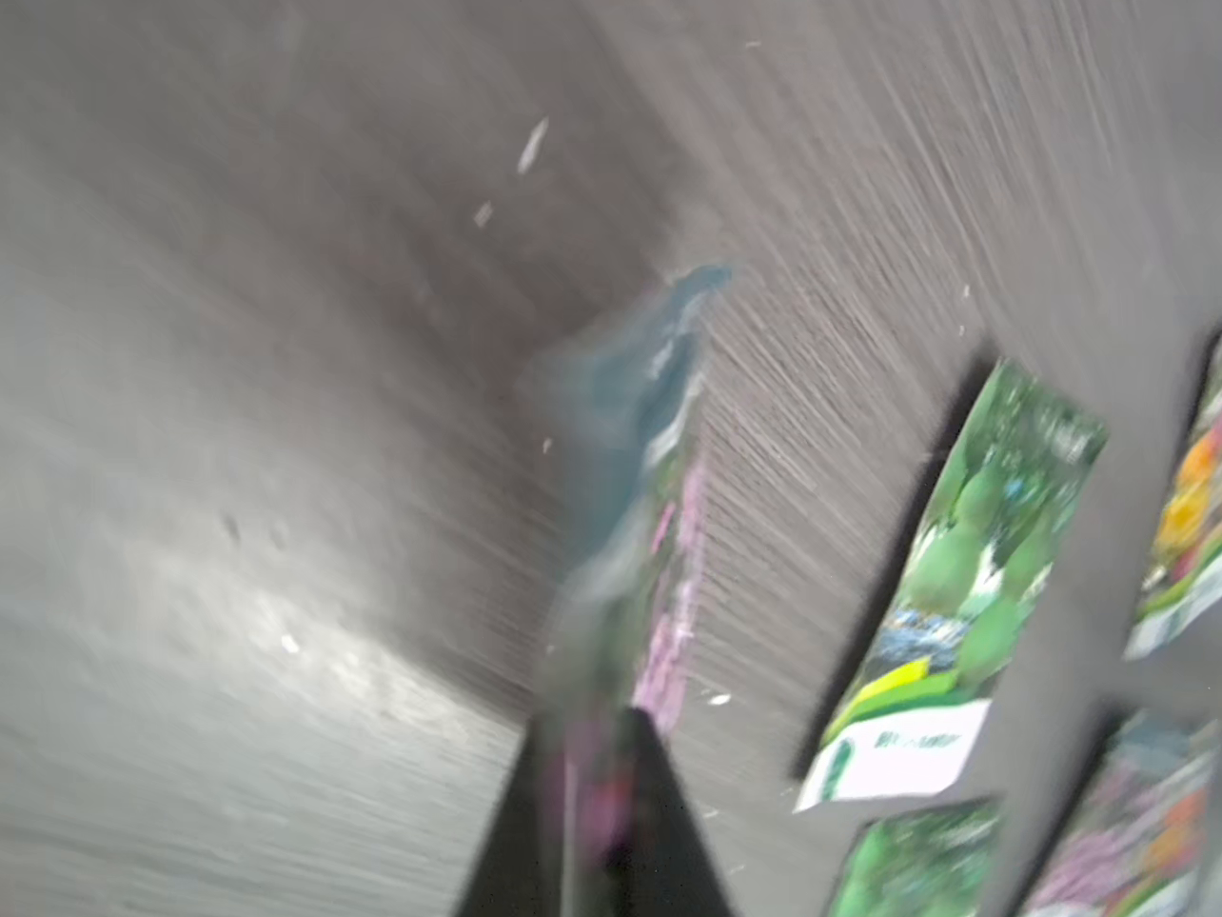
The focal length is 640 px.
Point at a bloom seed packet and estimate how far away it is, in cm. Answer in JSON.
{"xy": [902, 728], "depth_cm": 25.9}
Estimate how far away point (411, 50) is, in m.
0.120
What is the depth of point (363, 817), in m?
0.161
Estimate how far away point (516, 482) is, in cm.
15.4
